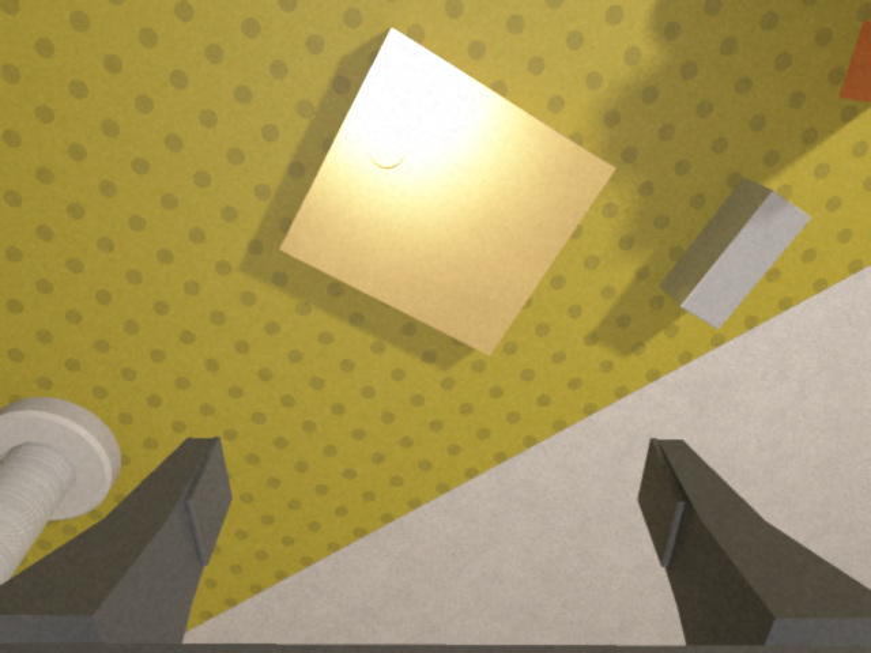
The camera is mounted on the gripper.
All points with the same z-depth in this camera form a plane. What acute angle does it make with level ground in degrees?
25
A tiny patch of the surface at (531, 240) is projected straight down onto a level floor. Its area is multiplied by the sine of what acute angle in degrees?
90
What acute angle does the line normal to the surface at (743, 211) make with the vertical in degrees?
90
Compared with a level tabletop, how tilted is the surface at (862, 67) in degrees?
90
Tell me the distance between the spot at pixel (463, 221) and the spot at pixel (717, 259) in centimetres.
15.3
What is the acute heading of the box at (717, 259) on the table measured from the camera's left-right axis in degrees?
59
